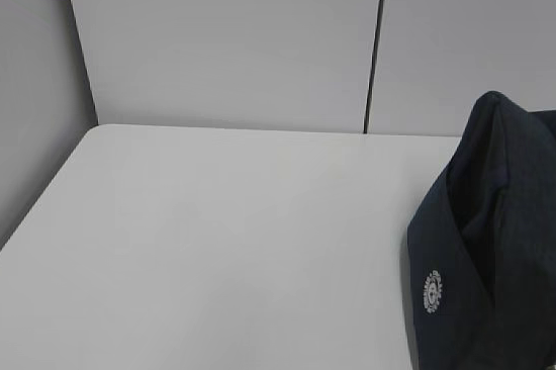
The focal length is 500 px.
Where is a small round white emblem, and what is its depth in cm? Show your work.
Pixel: (434, 280)
Endpoints: (433, 270), (433, 312)
Apparent size = 312 - 270 = 42 px
True size ~ 3.4 cm
Depth = focal length * true size / apparent size = 500 * 3.4 / 42 = 40.5 cm
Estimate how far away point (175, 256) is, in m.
0.49
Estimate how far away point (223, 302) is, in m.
0.45
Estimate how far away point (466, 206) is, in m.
0.39
